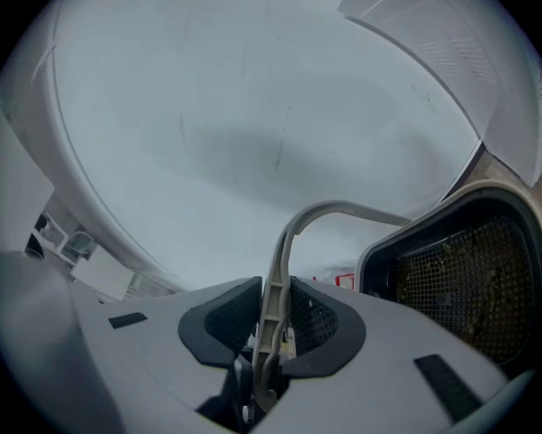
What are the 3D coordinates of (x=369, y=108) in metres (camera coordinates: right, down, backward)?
(0.245, -0.268, -0.233)

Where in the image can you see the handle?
(290, 234)

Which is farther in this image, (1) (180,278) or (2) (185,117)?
(1) (180,278)

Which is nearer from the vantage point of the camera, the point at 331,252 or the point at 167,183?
the point at 167,183

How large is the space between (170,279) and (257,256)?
1734 millimetres

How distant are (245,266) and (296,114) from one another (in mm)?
879

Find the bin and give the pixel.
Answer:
[381,244]

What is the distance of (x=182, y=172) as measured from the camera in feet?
1.352

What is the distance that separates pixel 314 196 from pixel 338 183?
0.090m

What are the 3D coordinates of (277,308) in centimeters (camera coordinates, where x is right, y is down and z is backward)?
(0.5, 7.3, -9.6)

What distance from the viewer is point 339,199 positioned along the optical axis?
45.0 cm

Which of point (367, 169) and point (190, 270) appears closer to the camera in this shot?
point (367, 169)

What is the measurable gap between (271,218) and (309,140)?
0.319 meters

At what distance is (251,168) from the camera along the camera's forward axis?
39.2 cm

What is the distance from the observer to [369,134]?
28.2cm

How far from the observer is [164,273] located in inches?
58.45

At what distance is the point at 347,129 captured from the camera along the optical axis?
285 mm

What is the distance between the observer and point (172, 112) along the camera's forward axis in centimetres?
26.9

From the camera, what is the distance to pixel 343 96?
22.8cm
